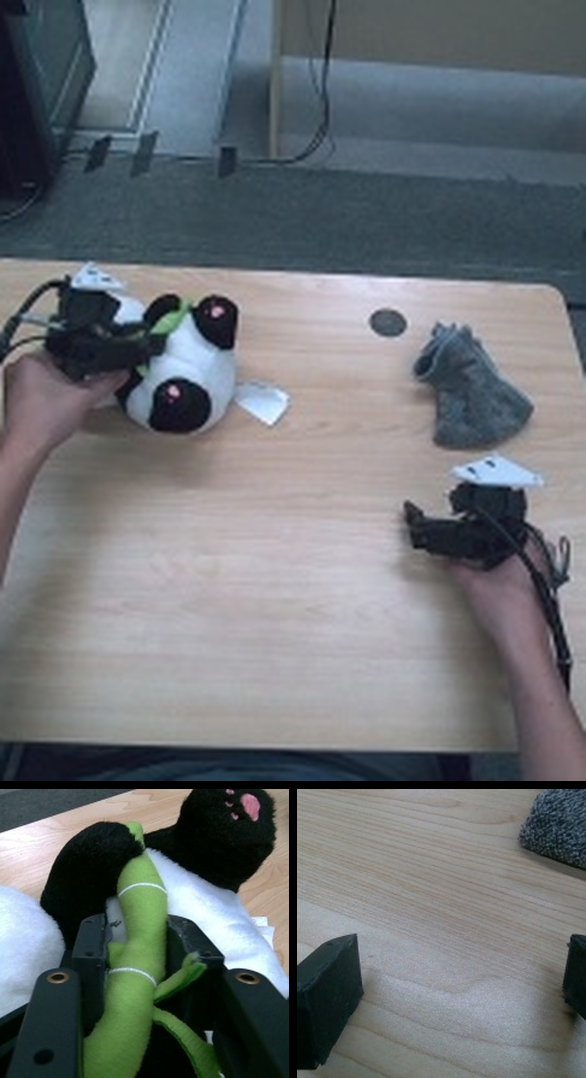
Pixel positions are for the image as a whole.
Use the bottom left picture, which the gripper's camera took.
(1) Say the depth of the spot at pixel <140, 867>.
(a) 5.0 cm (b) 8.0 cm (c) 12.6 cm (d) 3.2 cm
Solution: (c)
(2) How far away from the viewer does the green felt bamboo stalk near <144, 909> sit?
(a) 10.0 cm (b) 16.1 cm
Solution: (a)
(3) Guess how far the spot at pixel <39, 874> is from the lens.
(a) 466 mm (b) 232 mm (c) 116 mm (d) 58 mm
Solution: (b)
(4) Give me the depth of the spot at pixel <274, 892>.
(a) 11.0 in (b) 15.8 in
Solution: (a)
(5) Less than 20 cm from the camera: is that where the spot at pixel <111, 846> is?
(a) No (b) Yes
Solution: (b)
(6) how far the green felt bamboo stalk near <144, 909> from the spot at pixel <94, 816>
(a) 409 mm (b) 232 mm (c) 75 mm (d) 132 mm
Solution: (b)
